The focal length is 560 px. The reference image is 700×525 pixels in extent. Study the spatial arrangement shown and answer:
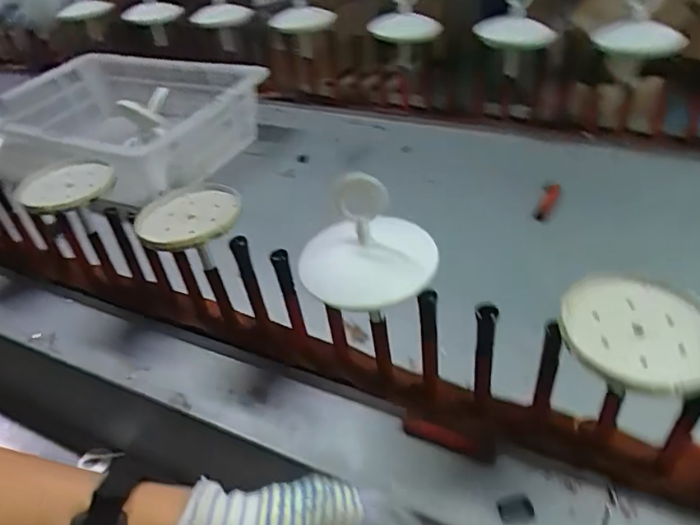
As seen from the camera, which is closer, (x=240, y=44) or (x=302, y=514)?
(x=302, y=514)

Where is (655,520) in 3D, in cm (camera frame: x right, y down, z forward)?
(26.5, 22.3, 48.0)

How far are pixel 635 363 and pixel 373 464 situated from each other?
10.80 inches

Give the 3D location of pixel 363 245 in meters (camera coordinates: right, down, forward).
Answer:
(0.012, -0.015, 0.487)

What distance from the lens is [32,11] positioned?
1.292 metres

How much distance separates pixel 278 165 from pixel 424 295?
637 mm

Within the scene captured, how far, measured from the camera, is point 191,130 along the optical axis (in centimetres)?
108.1

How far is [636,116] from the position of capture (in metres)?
0.937

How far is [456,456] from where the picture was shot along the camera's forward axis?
1.797 feet

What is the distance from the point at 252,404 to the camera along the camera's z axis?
24.62 inches

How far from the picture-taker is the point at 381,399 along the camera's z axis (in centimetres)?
60.3

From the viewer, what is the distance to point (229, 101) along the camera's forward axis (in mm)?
1015

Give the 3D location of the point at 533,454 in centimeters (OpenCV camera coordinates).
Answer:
(17.4, 18.2, 52.8)

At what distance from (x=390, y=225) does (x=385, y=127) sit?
605mm

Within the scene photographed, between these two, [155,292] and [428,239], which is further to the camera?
[155,292]

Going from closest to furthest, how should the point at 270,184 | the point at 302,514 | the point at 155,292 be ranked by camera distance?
the point at 302,514, the point at 155,292, the point at 270,184

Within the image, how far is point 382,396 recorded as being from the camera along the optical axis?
0.604 meters

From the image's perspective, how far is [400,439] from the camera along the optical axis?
22.68 inches

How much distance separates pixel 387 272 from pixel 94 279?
1.659 feet

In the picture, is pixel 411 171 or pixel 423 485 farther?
pixel 411 171

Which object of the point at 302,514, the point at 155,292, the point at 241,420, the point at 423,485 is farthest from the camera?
the point at 155,292

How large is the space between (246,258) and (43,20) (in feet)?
3.432

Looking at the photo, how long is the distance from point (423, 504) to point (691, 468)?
0.234 meters
